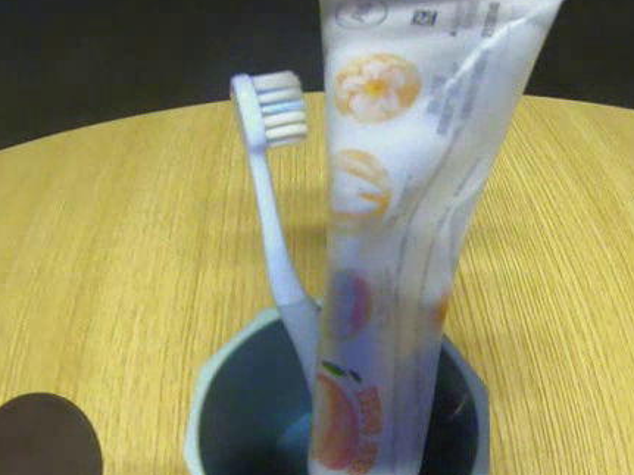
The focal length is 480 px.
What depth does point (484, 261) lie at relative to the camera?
24.5 centimetres

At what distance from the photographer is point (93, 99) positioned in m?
0.352

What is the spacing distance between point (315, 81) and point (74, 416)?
313 millimetres

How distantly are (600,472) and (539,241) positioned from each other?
0.148m

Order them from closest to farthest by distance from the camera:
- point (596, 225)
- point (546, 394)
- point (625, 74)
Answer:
point (546, 394) → point (596, 225) → point (625, 74)

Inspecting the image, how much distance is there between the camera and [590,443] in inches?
6.71

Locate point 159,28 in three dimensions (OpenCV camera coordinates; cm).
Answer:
(-11.1, -17.9, 29.9)

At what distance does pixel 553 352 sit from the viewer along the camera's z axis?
0.205 metres

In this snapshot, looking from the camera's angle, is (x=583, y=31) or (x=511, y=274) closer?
(x=511, y=274)

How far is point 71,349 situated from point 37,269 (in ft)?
0.256

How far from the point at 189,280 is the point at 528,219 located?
200 millimetres

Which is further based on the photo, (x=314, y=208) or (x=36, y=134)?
(x=36, y=134)

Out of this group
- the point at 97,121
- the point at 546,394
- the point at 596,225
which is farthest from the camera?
the point at 97,121

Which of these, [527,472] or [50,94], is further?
[50,94]

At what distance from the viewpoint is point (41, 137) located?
1.244 ft

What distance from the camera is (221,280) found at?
0.246 meters

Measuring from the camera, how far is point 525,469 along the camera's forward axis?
6.52 inches

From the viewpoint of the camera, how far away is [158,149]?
0.334 metres

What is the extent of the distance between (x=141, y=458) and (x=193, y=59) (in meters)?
0.307

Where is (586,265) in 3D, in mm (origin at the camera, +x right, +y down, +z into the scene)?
(154, 10, 240)

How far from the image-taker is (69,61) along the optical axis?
0.311m

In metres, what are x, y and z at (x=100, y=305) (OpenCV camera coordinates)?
(-0.121, 0.037, 0.241)

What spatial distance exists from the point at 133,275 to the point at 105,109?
8.05 inches
